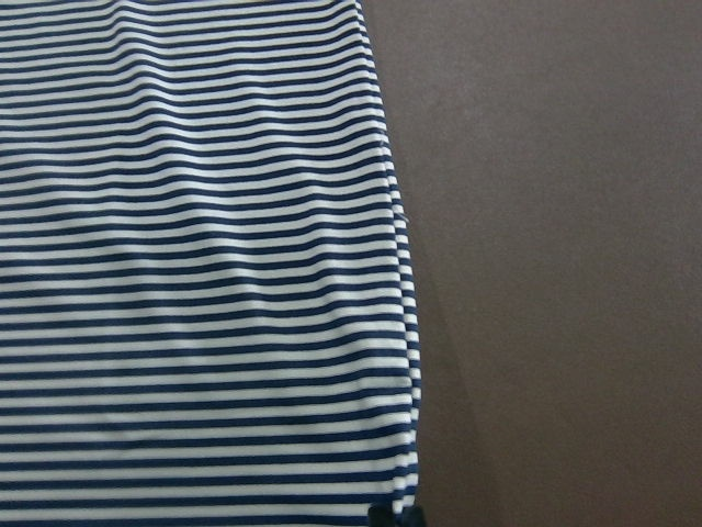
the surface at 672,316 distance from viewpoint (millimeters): 185
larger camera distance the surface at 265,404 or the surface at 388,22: surface at 388,22
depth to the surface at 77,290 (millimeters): 200
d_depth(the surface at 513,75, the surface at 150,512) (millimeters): 50
